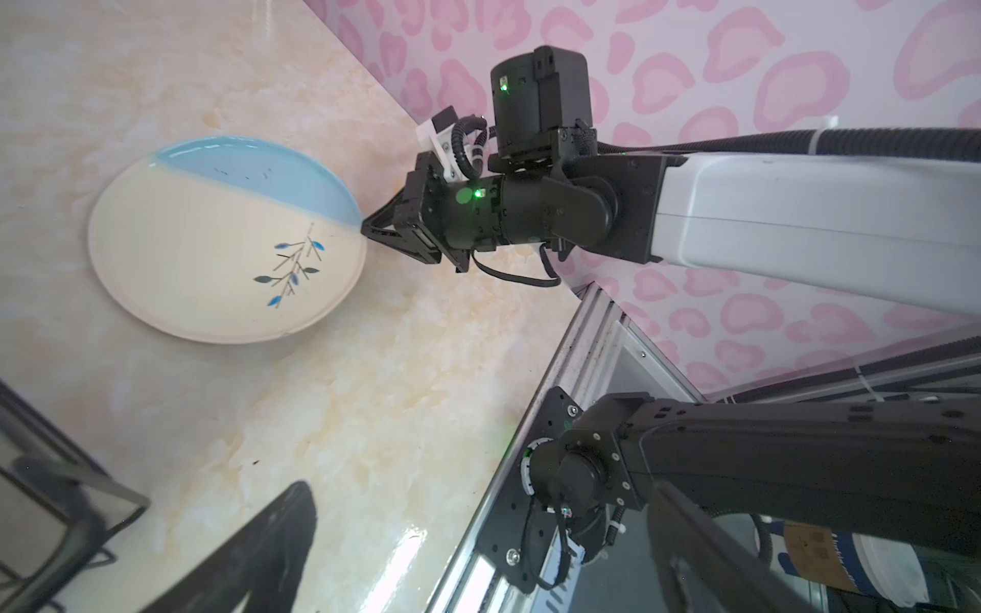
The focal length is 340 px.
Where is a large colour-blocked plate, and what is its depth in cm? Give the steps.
Pixel: (226, 241)
Endpoints: (227, 136), (227, 343)
Apparent size = 343 - 136 = 207 px
Physical size ≈ 20.5 cm
Depth = focal length · physical size / apparent size = 340 · 20.5 / 207 = 33.7 cm
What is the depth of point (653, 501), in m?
0.091
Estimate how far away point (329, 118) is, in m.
0.443
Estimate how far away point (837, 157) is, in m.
0.151
